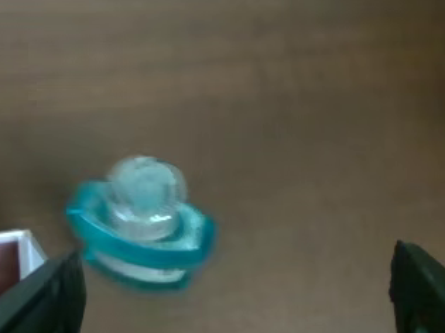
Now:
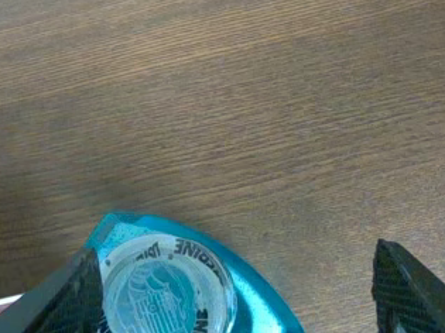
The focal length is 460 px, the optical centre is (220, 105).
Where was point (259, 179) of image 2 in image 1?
hidden
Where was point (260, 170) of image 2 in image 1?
hidden
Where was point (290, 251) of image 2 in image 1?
hidden
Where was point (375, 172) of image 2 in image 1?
[254, 194]
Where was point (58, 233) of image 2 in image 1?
[9, 222]
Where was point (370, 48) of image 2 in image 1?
[258, 110]
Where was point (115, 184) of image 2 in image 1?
[60, 187]
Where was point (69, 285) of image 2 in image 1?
on the gripper
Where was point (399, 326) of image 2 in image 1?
on the gripper
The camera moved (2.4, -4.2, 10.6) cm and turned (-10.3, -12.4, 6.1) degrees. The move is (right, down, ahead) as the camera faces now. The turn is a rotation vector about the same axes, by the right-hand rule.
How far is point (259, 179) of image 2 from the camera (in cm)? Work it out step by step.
Same point in image 1: hidden, so can't triangulate
Depth ≈ 28.1 cm
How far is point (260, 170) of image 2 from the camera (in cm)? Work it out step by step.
Same point in image 1: hidden, so can't triangulate
Depth ≈ 28.3 cm
